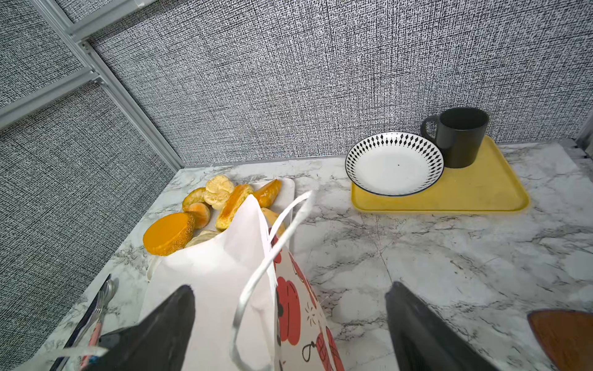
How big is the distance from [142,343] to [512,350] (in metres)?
0.43

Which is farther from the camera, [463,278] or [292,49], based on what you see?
[292,49]

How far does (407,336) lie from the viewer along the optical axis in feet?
0.27

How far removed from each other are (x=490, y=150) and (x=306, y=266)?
48.9 centimetres

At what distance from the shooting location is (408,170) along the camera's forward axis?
50.0 centimetres

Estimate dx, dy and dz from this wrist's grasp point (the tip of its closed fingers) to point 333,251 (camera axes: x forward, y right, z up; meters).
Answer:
(0.347, 0.094, -0.090)

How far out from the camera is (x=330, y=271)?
41.4 centimetres

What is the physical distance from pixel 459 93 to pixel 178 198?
87.2 centimetres

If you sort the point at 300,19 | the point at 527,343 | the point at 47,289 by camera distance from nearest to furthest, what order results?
the point at 527,343 → the point at 300,19 → the point at 47,289

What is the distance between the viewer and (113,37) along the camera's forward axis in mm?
578

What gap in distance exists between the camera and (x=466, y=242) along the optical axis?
1.218ft

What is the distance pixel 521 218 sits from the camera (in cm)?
37.2

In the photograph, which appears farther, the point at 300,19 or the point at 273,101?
the point at 273,101

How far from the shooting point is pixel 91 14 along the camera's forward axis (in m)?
0.53

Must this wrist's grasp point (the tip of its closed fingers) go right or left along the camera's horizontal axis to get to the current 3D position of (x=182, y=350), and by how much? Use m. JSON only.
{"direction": "left", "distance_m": 0.044}

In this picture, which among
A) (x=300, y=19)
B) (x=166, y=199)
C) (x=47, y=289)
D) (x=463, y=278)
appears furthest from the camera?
(x=166, y=199)

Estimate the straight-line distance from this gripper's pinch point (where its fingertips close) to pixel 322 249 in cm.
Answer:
37.7

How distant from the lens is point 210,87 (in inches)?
23.77

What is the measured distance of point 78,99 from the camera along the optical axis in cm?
59.9

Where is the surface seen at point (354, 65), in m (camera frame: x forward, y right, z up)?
(0.475, 0.151, 0.246)

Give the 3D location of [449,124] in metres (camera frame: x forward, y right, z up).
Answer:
(0.468, 0.363, 0.118)

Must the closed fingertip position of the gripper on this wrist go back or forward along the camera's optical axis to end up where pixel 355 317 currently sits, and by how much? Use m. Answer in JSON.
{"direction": "forward", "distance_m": 0.255}

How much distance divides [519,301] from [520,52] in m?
0.42

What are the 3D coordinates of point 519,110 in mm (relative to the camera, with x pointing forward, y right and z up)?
(459, 513, 143)

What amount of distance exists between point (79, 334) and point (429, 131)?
972 mm

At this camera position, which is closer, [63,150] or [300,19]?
[300,19]

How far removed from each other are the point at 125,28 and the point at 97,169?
1.273 ft
